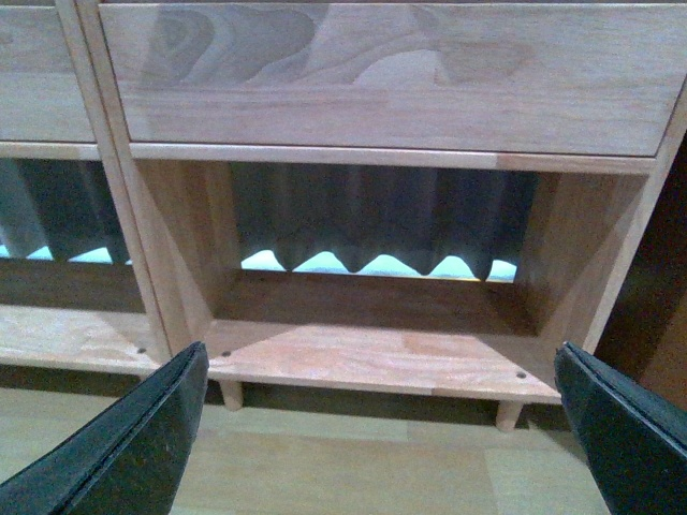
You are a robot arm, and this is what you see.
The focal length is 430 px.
Q: Tell me the distance from the viewpoint to the surface at [98, 34].
(A) 619 mm
(B) 950 mm
(C) 403 mm
A: C
Q: please estimate depth for the surface at [101, 440]
(A) 127 mm
(B) 68 mm
A: B
Q: Is the distance from the camera to the surface at [288, 414] smaller than the distance from the camera to the surface at [77, 103]?
(A) Yes
(B) No
A: B
Q: closest to cam between the surface at [414, 114] and the surface at [134, 181]?
(A) the surface at [134, 181]
(B) the surface at [414, 114]
A: B
Q: How far is the surface at [288, 414] to the surface at [101, 440]?
(A) 729 mm
(B) 1114 mm
A: A
Q: distance camera the surface at [584, 91]
(A) 1310 mm
(B) 870 mm
(C) 383 mm
(D) 577 mm
A: C
